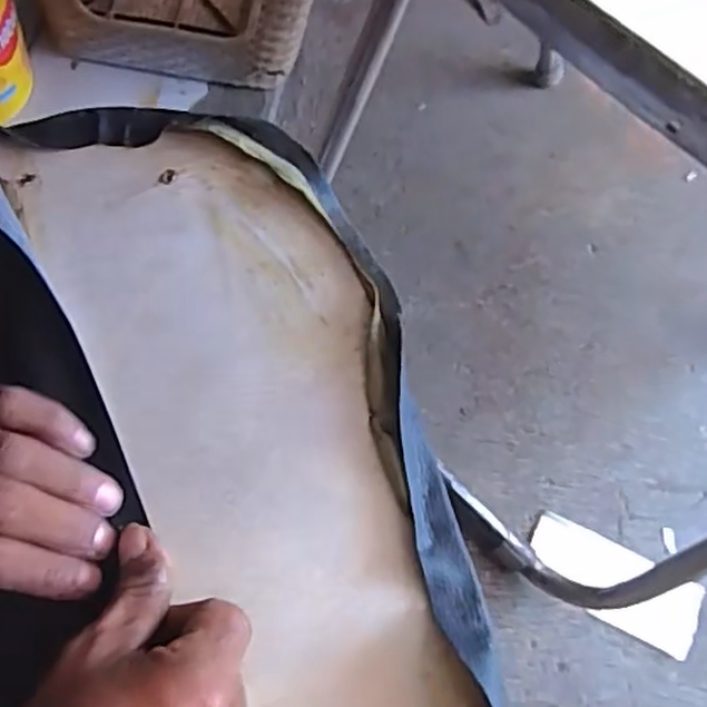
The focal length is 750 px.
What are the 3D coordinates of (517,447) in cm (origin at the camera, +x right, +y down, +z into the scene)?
(15.2, 9.4, 77.2)

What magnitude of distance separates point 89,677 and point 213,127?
252mm

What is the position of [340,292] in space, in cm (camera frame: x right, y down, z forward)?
(-0.9, -2.6, 34.1)

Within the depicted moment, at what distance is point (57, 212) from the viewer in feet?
1.145

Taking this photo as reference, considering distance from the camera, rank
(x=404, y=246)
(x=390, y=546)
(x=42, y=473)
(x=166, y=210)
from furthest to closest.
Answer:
(x=404, y=246) > (x=166, y=210) > (x=390, y=546) > (x=42, y=473)

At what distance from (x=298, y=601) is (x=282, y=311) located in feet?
0.413

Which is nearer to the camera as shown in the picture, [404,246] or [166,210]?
[166,210]

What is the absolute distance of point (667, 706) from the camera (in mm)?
694

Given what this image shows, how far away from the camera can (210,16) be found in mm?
895

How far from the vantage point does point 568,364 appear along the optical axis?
823mm

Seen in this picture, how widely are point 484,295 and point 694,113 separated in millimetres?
422

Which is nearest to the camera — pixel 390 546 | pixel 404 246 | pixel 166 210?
pixel 390 546

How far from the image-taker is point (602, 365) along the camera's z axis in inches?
32.58

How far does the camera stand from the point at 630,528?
29.74 inches

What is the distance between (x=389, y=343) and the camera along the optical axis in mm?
330

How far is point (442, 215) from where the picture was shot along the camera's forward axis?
0.853m

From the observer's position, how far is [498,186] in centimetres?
88.4

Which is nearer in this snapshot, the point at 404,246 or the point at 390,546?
the point at 390,546

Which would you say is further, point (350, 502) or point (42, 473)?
point (350, 502)

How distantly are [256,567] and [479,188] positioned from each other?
2.153 feet

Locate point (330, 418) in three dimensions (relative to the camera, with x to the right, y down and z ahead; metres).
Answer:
(-0.012, 0.028, 0.322)

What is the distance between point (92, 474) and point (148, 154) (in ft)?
0.533

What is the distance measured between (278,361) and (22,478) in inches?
4.72
